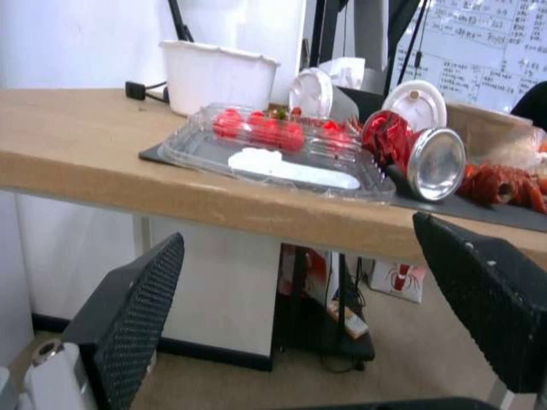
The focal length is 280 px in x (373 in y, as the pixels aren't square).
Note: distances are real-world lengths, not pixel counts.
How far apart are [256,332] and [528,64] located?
2.94m

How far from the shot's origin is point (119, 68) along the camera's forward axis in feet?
2.64

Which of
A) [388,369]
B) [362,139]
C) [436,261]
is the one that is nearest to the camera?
[436,261]

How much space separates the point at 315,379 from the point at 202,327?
0.45 m

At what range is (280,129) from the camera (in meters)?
0.32

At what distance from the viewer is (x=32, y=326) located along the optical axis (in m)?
1.01

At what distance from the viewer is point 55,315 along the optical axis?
1.03 meters

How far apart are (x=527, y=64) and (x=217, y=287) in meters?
3.01

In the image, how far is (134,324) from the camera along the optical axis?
0.260ft

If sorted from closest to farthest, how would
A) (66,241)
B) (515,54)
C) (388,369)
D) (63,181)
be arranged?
(63,181) < (66,241) < (388,369) < (515,54)

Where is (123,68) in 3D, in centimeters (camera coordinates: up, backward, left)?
(31.1, -80.4, 44.6)

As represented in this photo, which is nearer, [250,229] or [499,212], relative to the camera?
[250,229]

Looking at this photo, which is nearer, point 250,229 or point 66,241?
point 250,229

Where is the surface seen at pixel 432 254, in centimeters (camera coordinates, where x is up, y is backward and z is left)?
(-1.3, -10.3, -5.8)

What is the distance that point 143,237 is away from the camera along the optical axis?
0.83 metres

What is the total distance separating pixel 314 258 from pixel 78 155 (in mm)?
972

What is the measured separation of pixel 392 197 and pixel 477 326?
0.482 feet

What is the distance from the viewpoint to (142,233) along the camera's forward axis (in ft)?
2.69

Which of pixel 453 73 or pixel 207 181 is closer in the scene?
pixel 207 181

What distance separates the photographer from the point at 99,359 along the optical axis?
0.216 ft

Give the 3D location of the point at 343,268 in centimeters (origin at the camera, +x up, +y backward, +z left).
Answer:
(-17.2, -108.4, -26.4)

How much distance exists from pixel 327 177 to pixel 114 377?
0.21 m

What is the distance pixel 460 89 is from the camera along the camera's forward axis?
2.44 meters
